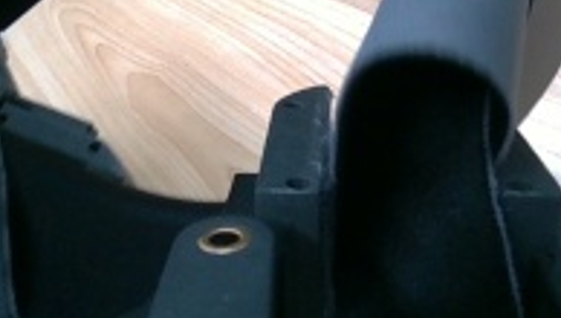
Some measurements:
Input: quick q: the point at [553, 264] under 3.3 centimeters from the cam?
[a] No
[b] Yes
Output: a
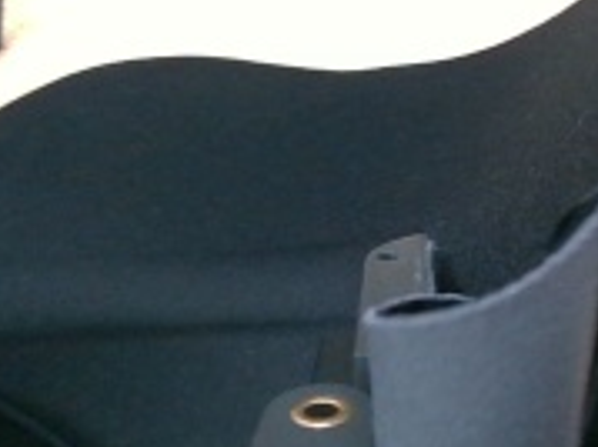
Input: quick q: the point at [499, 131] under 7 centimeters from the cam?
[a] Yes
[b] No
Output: b
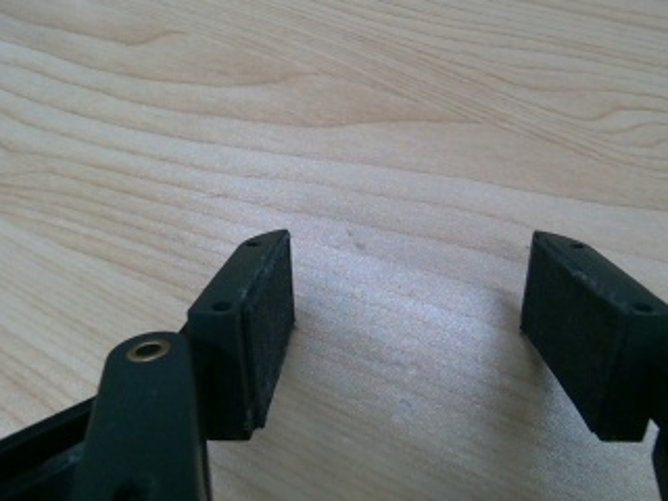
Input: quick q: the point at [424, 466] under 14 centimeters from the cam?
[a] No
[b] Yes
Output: b
